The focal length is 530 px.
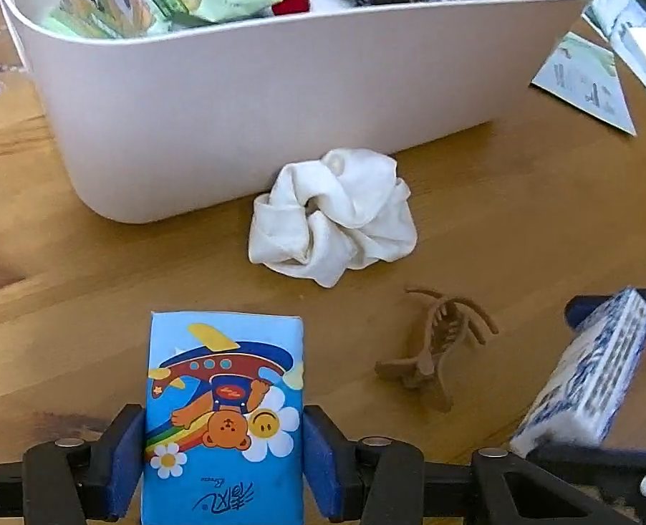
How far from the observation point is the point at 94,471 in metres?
0.090

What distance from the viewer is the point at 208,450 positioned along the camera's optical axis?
12.1 centimetres

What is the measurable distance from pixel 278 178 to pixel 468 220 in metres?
0.120

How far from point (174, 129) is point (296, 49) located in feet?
0.163

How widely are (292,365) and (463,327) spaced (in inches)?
5.08

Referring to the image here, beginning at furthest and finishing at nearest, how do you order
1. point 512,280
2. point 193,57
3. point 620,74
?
point 620,74
point 512,280
point 193,57

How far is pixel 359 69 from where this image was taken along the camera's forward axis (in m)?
0.190

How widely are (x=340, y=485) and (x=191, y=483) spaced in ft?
0.136

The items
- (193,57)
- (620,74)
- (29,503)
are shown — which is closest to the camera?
(29,503)

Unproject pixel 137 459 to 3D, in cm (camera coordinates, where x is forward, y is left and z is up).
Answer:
(11.2, 4.1, -4.5)

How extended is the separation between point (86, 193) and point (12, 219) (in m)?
0.053

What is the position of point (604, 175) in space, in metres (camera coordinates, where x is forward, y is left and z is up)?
(0.346, -0.205, 0.064)

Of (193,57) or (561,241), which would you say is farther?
(561,241)

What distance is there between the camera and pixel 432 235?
27.8 cm

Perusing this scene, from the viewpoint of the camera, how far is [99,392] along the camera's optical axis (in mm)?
200

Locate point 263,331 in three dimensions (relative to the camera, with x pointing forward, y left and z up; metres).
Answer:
(0.138, 0.015, -0.018)

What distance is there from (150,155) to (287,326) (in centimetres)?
8.8

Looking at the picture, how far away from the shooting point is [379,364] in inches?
8.99

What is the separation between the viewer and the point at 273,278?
0.243 meters

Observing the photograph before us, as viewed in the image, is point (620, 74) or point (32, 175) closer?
point (32, 175)

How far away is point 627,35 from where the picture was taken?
0.548 metres

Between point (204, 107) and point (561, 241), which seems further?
point (561, 241)

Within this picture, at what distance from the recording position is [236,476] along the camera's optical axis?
0.394 feet
